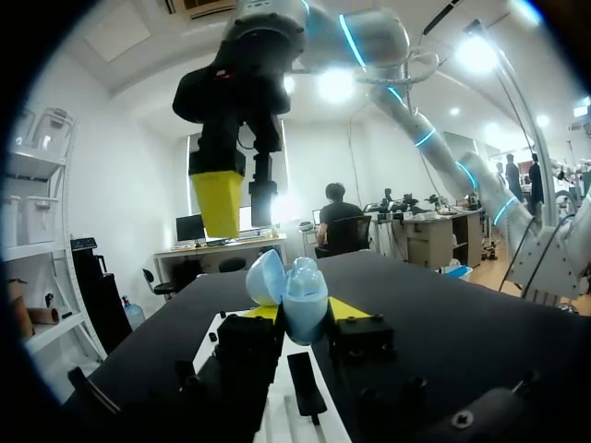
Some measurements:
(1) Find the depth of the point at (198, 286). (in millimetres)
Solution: 534
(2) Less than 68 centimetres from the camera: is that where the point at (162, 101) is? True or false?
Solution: False.
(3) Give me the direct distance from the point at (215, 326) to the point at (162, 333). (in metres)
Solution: 0.114
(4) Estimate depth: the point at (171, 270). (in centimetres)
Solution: 212.6
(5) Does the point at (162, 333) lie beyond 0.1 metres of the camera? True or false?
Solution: True.
